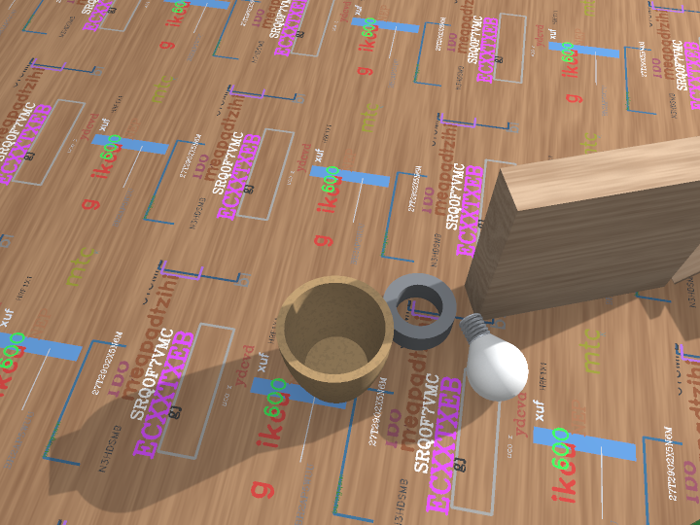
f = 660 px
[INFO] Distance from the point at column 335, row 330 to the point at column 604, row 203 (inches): 7
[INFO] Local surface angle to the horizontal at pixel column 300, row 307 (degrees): 86
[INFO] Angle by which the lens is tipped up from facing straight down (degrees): 31
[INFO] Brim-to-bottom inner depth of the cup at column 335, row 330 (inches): 2
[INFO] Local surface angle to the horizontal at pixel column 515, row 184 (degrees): 0
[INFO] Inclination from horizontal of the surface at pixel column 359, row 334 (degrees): 76
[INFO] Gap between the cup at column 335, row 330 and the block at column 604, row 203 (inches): 3
